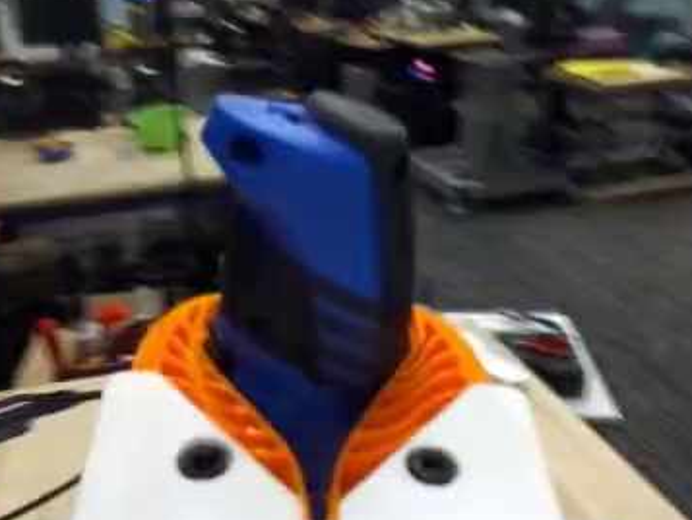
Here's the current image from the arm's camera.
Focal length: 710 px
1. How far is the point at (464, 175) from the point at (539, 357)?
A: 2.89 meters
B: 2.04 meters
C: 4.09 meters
A: 2.89 meters
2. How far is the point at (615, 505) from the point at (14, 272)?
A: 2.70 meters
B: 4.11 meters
A: 2.70 meters
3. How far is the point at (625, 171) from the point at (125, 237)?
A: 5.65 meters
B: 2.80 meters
B: 2.80 meters
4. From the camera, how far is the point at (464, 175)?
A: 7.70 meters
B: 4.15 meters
B: 4.15 meters
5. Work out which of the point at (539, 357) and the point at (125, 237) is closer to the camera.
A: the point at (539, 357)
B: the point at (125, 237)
A: the point at (539, 357)
